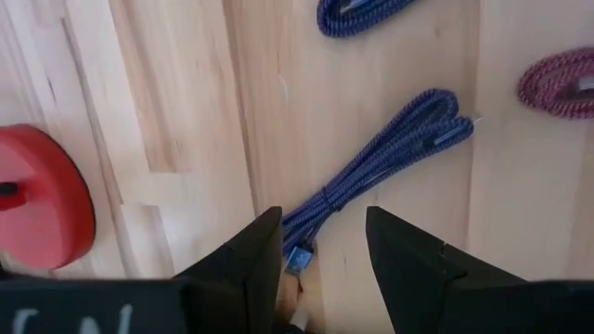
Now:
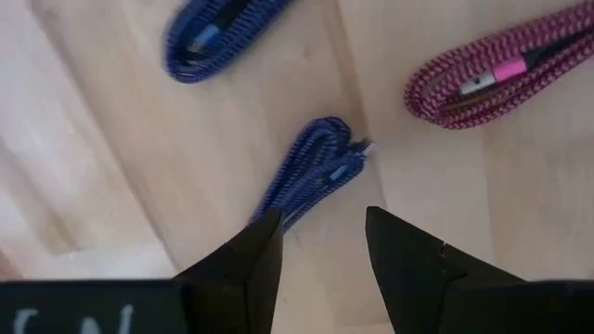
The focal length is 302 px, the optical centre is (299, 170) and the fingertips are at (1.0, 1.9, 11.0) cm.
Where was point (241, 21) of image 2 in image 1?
out of view
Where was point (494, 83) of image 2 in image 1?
out of view
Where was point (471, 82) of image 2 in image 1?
[591, 78]
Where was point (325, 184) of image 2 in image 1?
[425, 147]
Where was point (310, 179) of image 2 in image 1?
[411, 142]
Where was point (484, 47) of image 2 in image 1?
out of view
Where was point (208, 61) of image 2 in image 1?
[353, 21]
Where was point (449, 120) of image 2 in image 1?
[561, 107]
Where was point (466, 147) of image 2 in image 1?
[567, 140]
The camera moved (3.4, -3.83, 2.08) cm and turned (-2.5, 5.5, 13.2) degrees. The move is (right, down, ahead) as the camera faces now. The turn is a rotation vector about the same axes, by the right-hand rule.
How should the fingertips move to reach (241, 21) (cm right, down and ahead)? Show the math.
In image 1: out of view, so can't triangulate
Estimated depth: about 12.1 cm
Right of the camera = (x - centre x) * depth / focal length = (241 - 299) * 12.1 / 302 = -2.3 cm
Down from the camera = (y - centre y) * depth / focal length = (21 - 170) * 12.1 / 302 = -6.0 cm
Offset = (right, down, depth) - fingertips = (-2.3, -6.0, 12.1) - (1.0, 1.9, 11.0) = (-3.3, -7.9, 1.1) cm
Between the fingers? no
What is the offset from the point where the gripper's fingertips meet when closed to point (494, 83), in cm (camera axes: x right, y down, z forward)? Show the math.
In image 1: out of view, so can't triangulate
Estimated depth: about 11.6 cm
Right of the camera = (x - centre x) * depth / focal length = (494 - 299) * 11.6 / 302 = 7.5 cm
Down from the camera = (y - centre y) * depth / focal length = (83 - 170) * 11.6 / 302 = -3.3 cm
Offset = (right, down, depth) - fingertips = (7.5, -3.3, 11.6) - (1.0, 1.9, 11.0) = (6.5, -5.2, 0.6) cm
Between the fingers? no
